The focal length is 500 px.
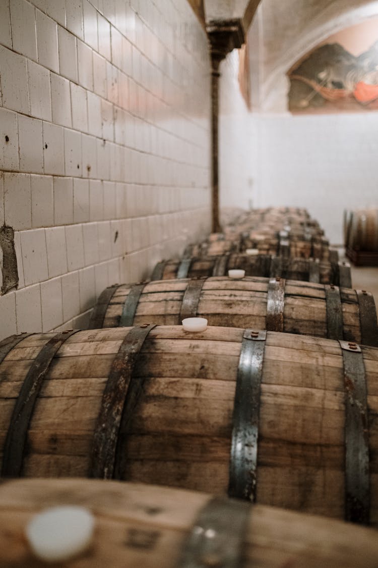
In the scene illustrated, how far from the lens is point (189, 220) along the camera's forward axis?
18.9ft

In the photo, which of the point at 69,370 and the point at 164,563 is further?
the point at 69,370

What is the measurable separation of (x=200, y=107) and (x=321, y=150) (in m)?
8.49

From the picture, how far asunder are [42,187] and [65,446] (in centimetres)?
136

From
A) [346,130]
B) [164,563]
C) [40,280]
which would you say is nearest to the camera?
[164,563]

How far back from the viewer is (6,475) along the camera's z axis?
1.50 metres

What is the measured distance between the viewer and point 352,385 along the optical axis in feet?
5.16

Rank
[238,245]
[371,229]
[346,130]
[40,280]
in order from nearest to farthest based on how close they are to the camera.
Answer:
1. [40,280]
2. [238,245]
3. [371,229]
4. [346,130]

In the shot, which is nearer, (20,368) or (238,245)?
(20,368)

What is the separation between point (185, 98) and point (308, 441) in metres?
4.61

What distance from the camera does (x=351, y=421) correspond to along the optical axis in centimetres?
147

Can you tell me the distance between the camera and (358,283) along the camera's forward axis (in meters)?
8.07

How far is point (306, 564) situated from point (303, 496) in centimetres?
66

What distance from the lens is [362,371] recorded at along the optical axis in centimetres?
163

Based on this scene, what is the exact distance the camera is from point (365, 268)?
31.3 feet

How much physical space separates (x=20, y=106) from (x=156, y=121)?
223 cm

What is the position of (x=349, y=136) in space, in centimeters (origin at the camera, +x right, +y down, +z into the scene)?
(437, -401, 1350)

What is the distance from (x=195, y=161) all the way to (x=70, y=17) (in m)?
3.47

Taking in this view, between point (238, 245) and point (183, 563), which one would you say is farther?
point (238, 245)

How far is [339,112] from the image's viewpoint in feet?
44.2

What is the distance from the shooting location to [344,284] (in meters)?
3.46

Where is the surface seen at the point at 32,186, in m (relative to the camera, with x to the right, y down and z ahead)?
(-0.73, -0.46, 2.31)

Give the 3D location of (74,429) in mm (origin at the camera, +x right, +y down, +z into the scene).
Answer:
(-354, 449, 1528)
